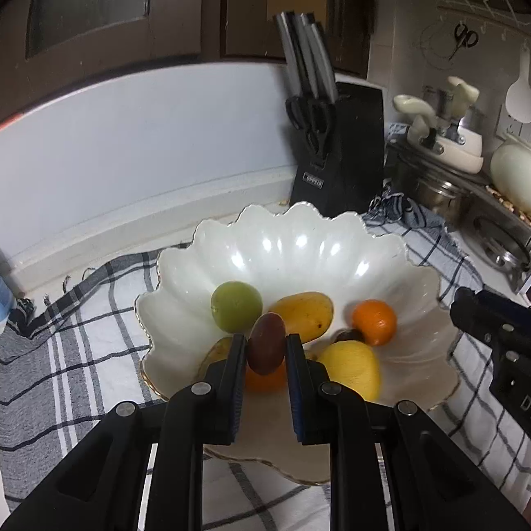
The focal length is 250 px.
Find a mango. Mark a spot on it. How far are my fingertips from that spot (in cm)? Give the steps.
Where the fingertips would meet: pixel (264, 342), depth ≈ 13.1 cm
Mango: pixel (308, 312), depth ≈ 22.0 cm
Ahead = object depth − fingertip depth = 22.0 − 13.1 = 8.9 cm
Right of the fingertips ≈ 3.9 cm
Down from the fingertips ≈ -0.3 cm
Distance = √(ahead² + right² + down²) = √(8.9² + 3.9² + (-0.3)²) = 9.7 cm
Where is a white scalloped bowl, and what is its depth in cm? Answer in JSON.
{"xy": [294, 251], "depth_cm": 30.1}
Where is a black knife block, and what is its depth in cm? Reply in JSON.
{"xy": [349, 181], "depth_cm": 35.0}
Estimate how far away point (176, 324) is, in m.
0.22
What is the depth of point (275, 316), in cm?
12.9
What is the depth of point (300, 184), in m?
0.39
